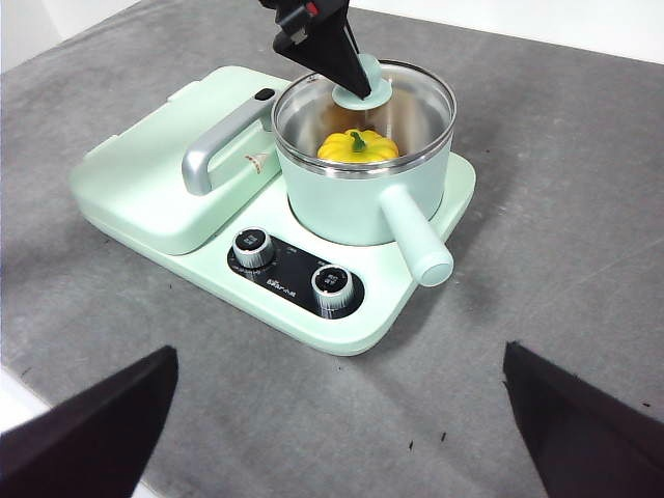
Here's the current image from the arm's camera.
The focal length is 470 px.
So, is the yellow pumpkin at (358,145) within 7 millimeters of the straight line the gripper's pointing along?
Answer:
no
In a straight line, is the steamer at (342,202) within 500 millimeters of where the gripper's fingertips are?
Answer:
yes
